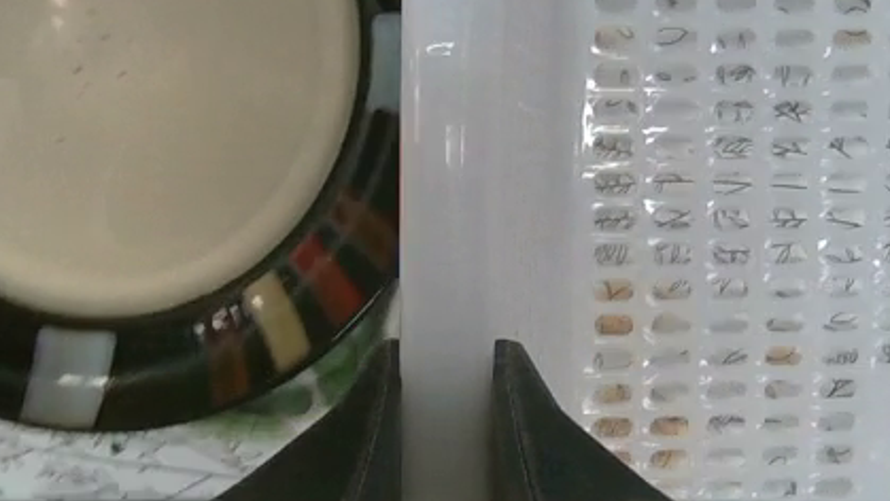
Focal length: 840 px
Looking at the strip at [73, 359], how wide is it?
Around 0.024m across.
